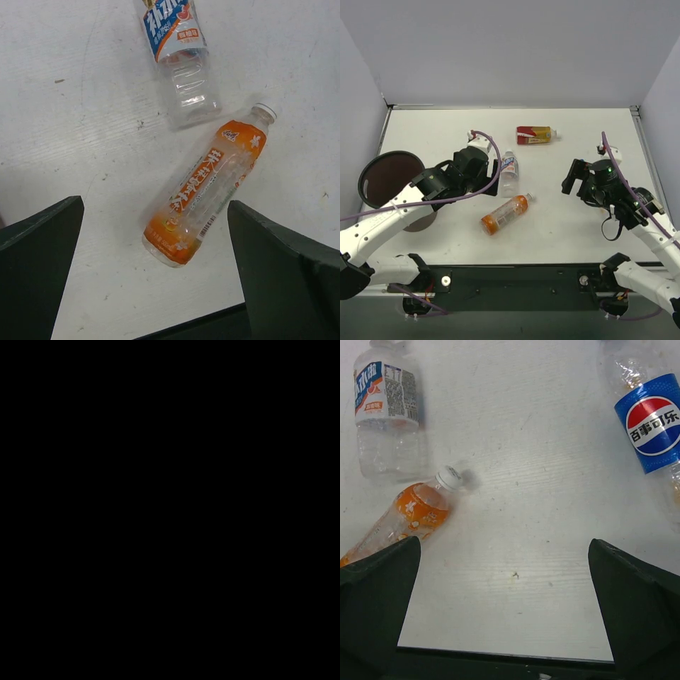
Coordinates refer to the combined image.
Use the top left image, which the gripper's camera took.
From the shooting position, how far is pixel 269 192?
369mm

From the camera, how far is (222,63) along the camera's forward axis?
0.356 m

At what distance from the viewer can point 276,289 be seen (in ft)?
0.279

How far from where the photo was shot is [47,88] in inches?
13.27

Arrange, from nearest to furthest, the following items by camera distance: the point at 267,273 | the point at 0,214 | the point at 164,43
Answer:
the point at 267,273 < the point at 164,43 < the point at 0,214

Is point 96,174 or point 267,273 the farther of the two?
point 96,174

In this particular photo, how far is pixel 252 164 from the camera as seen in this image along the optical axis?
1.010 ft

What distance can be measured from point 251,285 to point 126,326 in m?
0.309

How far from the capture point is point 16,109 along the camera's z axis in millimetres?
335

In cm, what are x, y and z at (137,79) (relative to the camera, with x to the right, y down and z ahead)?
(-4.0, -11.2, 34.7)

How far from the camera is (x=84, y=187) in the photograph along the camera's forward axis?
34.7cm

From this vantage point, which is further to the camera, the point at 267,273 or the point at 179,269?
the point at 179,269

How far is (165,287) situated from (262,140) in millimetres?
221

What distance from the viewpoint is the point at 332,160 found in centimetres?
37.5

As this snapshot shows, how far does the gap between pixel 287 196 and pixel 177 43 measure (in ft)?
0.777

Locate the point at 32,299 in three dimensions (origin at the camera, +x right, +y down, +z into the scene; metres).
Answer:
(-0.048, 0.045, 0.094)

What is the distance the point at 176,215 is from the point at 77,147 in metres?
0.150
